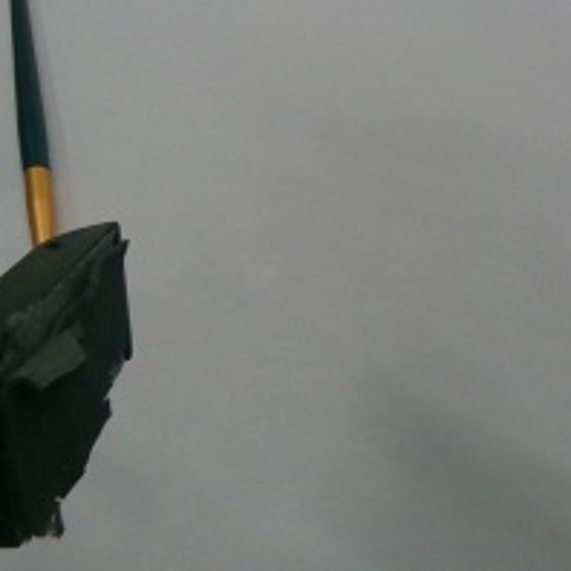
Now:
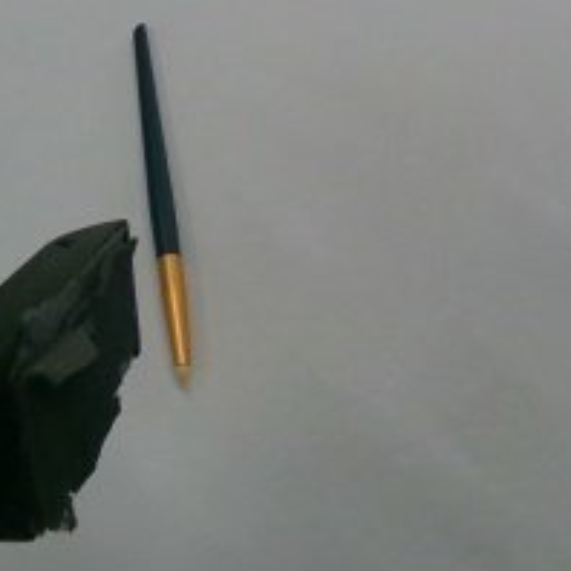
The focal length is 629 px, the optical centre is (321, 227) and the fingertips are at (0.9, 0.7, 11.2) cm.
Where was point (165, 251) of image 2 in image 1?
[31, 164]
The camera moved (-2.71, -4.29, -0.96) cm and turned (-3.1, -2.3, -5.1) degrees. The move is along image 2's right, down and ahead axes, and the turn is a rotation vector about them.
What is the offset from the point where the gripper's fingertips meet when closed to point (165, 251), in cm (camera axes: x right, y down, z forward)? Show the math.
In image 1: (31, 164)
Lens distortion: small
Without the rotation = (31, 164) rotated by (3.1, 2.3, 5.1) degrees = (67, 107)
Disparity in y = 107 - 251 = -144 px
Pixels from centre = 107 - 227 = -120 px
Depth = (focal length * move down - pixels from centre * move ahead) / disparity = (629 * (-4.29) - (-120) * (-0.96)) / (-144) = (-2698.41 - 115.2) / (-144) = -2813.61 / (-144) = 19.5 cm
Right of the camera = (x - centre x) * depth / focal length = (165 - 321) * 19.5 / 629 = -4.8 cm
Down from the camera = (y - centre y) * depth / focal length = (251 - 227) * 19.5 / 629 = 0.7 cm
From the fingertips = (right, down, depth) - fingertips = (-4.8, 0.7, 19.5) - (0.9, 0.7, 11.2) = (-5.7, 0.0, 8.3) cm
Between the fingers? no
